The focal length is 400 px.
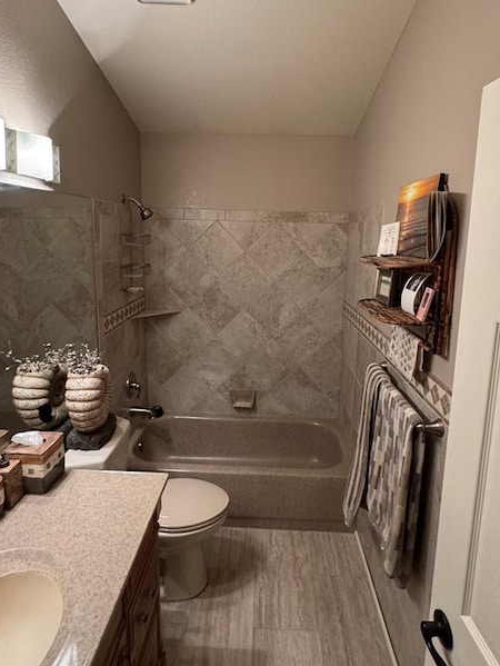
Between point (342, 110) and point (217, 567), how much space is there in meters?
2.72

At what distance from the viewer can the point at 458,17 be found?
1.14 m

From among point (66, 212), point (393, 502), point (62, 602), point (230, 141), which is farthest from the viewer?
point (230, 141)

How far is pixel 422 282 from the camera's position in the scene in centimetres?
131

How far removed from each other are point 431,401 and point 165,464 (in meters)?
1.88

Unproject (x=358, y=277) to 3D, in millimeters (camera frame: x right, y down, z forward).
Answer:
(680, -362, 2492)

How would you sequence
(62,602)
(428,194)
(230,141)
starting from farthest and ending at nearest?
(230,141)
(428,194)
(62,602)

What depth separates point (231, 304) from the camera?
9.69 ft

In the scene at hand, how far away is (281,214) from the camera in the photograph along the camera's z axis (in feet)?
9.24

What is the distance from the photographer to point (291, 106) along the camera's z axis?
234 centimetres

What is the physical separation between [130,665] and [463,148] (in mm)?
1750

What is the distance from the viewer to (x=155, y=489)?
143 cm

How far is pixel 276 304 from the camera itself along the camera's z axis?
295 centimetres

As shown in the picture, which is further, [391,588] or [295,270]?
[295,270]

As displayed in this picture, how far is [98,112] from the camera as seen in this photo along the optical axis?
80.1 inches

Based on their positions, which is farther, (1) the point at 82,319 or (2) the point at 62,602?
(1) the point at 82,319

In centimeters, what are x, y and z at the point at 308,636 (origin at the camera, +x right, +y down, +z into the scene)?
(26, 132, 191)

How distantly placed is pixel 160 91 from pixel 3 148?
1304 mm

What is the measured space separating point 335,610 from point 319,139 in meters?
2.75

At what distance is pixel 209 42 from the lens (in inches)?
70.4

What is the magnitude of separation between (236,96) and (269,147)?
1.71 feet

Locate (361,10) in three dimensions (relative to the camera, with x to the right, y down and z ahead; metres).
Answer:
(0.47, -1.34, 1.55)
